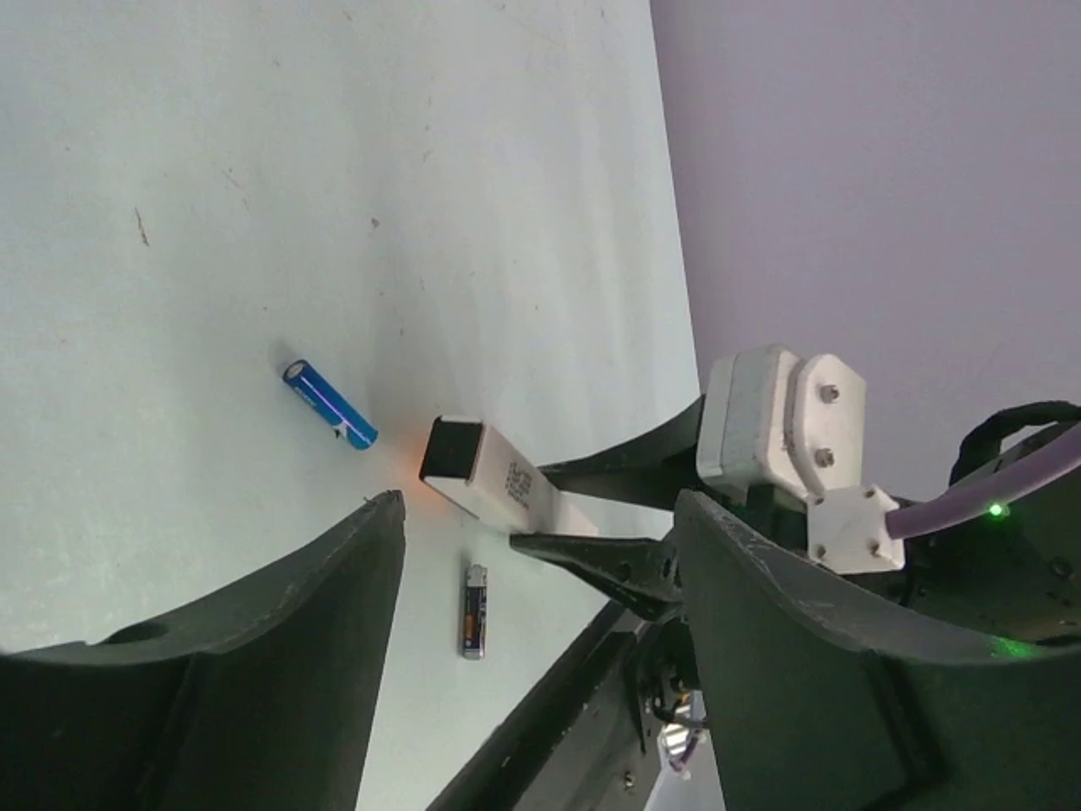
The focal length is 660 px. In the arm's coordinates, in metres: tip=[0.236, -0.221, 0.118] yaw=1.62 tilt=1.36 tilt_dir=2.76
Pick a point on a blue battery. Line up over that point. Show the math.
Blue battery: pixel (301, 379)
Where the gripper would land: (207, 507)
Error right in the picture ~ 0.027 m
Error up in the picture ~ 0.046 m
Picture right, in the arm's axes = (cos(yaw), sin(yaw)) = (cos(1.62), sin(1.62)) = (-0.049, 0.999)
Picture up, in the arm's axes = (-sin(yaw), cos(yaw)) = (-0.999, -0.049)
Move = error right * picture right + error up * picture up = 0.027 * (-0.049, 0.999) + 0.046 * (-0.999, -0.049) = (-0.047, 0.025) m
Goal = tip + move = (0.236, -0.221) + (-0.047, 0.025) = (0.189, -0.196) m
Distance to move = sqrt((-0.047)**2 + 0.025**2) = 0.053 m
Lined up to begin with (within 0.02 m)? 0.053 >= 0.02, so no
